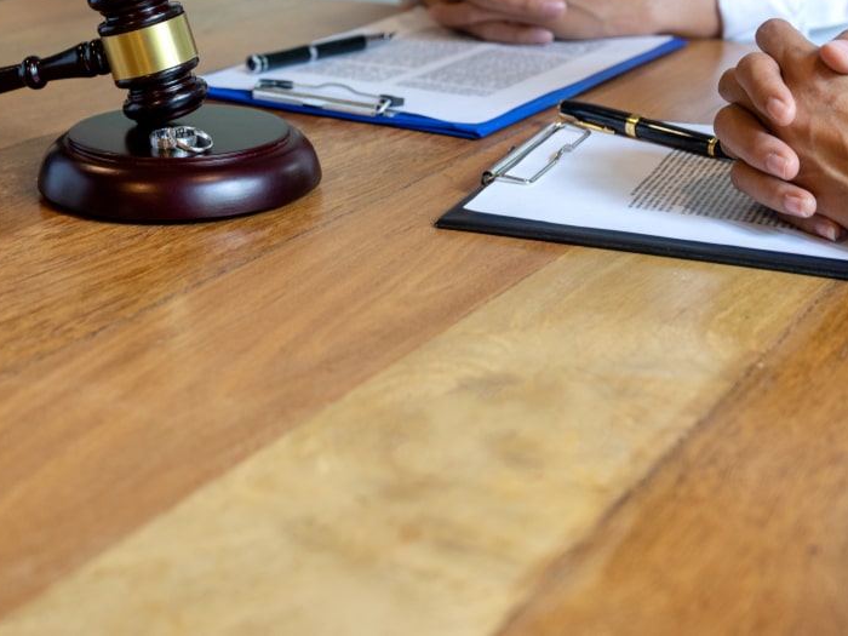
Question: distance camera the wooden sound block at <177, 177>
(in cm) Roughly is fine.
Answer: approximately 71cm

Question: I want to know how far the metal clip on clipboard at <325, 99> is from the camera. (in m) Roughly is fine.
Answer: approximately 0.86m

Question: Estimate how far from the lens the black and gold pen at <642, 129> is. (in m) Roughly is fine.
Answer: approximately 0.79m

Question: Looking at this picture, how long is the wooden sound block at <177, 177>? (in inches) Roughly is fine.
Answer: approximately 4in

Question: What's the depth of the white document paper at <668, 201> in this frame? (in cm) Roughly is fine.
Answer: approximately 73cm

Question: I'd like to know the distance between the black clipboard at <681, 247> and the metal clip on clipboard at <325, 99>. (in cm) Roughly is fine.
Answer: approximately 23cm

